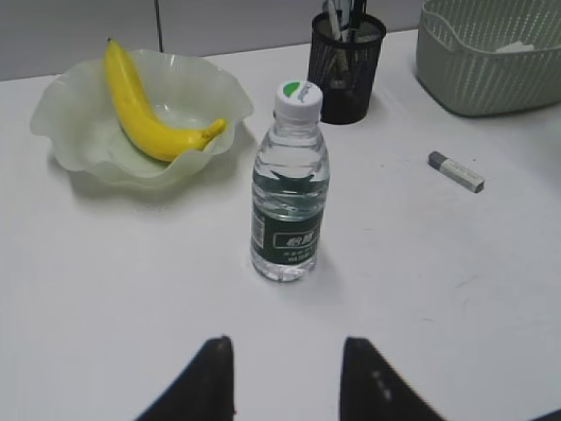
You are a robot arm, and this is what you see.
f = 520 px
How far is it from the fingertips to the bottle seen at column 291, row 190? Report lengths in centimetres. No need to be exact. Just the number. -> 26
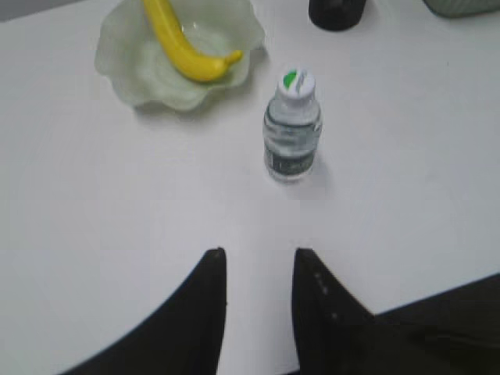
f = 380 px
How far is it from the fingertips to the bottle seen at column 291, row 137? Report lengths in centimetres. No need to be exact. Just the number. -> 25
